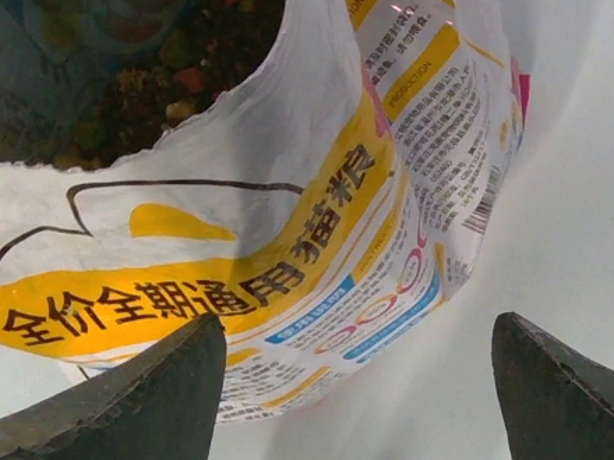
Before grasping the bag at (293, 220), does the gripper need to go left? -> yes
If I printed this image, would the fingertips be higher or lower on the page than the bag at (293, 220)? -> The fingertips are lower in the image.
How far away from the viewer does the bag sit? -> The picture puts the bag at a depth of 14.2 cm.
